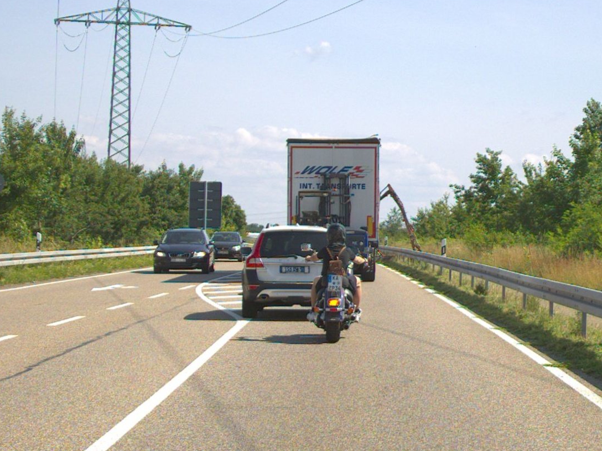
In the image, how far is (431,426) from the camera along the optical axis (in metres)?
14.5

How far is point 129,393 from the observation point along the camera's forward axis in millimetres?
17163

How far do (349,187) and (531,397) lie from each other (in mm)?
35766

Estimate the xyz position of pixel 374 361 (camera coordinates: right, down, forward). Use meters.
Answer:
(0.83, 1.53, 21.36)

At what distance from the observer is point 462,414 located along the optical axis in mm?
15427

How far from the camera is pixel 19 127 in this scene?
77.5 m

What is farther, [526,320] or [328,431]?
[526,320]

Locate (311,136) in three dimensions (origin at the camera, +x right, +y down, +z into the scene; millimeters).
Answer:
(309, -2463, 52775)

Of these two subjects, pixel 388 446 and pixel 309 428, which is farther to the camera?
pixel 309 428

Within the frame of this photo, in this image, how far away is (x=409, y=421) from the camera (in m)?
14.8

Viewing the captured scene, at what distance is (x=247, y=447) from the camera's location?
13.0m

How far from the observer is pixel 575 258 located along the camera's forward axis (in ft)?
176

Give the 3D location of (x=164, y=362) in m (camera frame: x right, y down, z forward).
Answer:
(-1.51, 1.50, 20.96)

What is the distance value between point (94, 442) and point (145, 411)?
2.14m

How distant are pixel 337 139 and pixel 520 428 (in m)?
38.4

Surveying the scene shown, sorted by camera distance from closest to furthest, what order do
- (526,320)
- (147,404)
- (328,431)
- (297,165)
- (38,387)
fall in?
(328,431)
(147,404)
(38,387)
(526,320)
(297,165)

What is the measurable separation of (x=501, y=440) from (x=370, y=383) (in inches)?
199

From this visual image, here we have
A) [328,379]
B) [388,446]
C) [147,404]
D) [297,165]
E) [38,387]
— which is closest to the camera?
[388,446]

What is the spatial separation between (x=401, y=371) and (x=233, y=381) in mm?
2241

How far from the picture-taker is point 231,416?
15.2 metres

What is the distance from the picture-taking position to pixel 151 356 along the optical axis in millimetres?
21912

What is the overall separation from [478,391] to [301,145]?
35356mm
